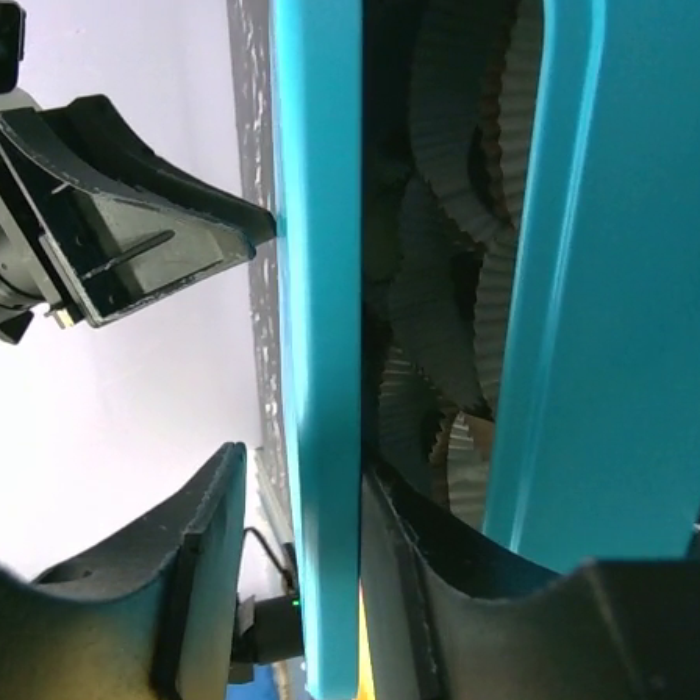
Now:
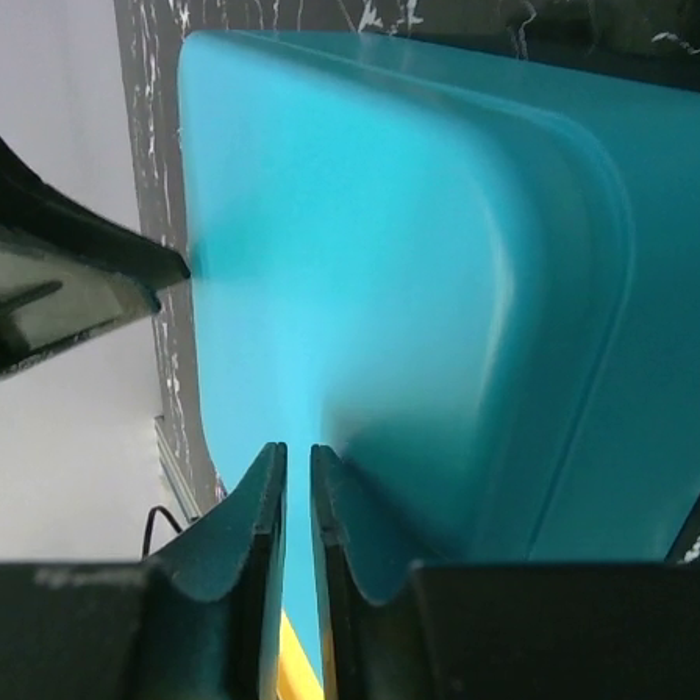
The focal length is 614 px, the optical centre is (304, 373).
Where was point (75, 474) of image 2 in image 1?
hidden
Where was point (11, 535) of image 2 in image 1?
hidden
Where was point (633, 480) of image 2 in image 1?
[675, 299]
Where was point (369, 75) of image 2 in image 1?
out of view
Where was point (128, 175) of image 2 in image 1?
hidden
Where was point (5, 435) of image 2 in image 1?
[115, 456]
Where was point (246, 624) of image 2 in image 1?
on the gripper
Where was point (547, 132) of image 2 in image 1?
out of view
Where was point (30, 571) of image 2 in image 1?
on the gripper
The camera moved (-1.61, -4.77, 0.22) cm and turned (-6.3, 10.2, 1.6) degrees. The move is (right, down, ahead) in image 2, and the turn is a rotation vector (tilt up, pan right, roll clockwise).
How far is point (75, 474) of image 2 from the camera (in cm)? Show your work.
Match in image 1: hidden, so can't triangulate
Depth by eye ≈ 87.6 cm
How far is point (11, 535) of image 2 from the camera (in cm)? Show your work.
Match in image 1: hidden, so can't triangulate
Depth by eye ≈ 87.6 cm
